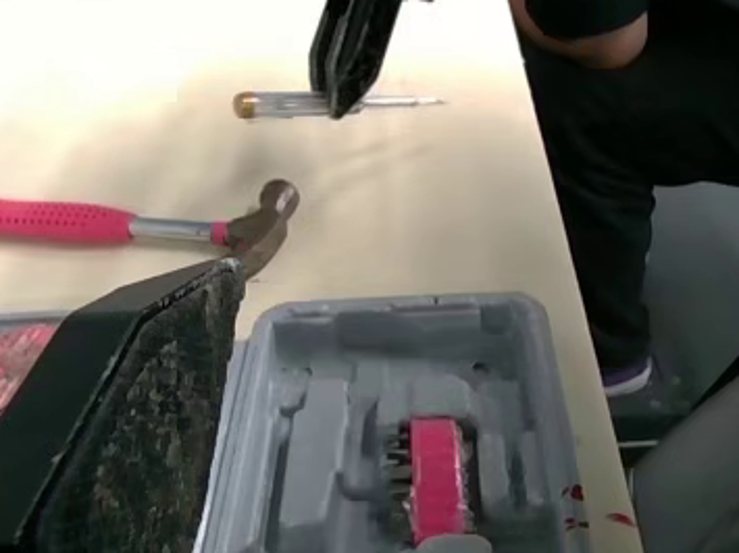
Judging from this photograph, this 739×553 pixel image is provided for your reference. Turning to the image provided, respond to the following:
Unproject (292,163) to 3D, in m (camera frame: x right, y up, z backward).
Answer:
(-0.040, 0.062, -0.451)

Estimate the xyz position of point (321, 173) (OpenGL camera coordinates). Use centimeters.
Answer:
(-2.4, 5.5, -43.9)

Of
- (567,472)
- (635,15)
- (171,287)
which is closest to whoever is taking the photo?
(171,287)

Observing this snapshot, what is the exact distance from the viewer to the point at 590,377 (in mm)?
314

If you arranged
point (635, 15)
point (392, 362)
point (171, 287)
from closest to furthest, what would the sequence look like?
point (171, 287) < point (392, 362) < point (635, 15)

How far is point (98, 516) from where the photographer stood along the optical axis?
67 mm

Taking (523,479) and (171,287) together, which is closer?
(171,287)

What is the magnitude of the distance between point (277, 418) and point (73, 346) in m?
0.233

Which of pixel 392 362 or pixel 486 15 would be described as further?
pixel 486 15

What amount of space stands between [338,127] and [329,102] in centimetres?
7.4

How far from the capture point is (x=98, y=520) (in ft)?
0.221

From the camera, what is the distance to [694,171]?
850 mm

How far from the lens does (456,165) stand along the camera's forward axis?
434 millimetres

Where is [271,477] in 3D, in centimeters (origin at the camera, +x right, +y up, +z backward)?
(-3.1, -6.7, -28.3)

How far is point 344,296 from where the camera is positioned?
14.37 inches

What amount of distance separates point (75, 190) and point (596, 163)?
1.903ft

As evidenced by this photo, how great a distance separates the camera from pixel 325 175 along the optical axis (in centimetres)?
43.9

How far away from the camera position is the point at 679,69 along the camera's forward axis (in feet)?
2.631

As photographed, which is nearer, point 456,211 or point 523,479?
point 523,479

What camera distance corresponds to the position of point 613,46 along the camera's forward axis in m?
0.794

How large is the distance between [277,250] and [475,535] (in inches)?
7.25

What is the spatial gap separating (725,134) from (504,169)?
488 millimetres

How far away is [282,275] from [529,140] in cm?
16.3
